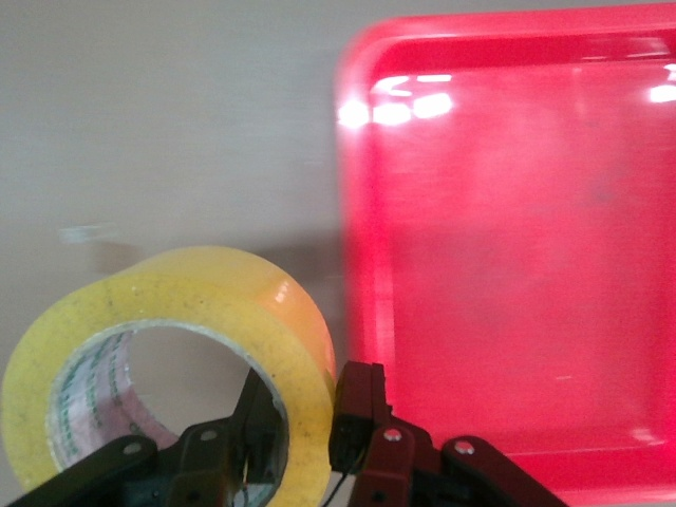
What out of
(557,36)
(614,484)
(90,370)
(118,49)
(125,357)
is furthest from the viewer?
(614,484)

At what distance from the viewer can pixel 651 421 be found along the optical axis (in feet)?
1.033

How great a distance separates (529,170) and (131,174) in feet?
0.892

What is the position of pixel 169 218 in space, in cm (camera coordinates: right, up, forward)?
(-11.8, 2.6, 28.2)

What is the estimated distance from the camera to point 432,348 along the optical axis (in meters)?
0.301

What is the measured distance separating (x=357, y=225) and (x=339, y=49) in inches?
4.57

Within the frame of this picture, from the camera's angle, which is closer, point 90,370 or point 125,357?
point 90,370

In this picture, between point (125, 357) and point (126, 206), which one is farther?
point (126, 206)

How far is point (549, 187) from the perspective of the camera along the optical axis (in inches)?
11.08

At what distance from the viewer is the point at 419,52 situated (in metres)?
0.247

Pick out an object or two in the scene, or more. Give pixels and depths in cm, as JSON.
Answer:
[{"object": "tape", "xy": [158, 349], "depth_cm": 29.8}]

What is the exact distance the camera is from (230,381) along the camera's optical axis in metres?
0.303

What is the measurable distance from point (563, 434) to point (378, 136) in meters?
0.268

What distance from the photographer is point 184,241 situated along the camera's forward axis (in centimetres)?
28.4

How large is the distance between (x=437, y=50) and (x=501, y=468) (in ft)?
0.761

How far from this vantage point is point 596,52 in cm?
25.7

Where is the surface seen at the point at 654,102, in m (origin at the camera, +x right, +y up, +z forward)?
(0.210, 0.102, 0.272)

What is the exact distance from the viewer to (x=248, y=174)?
0.909 ft
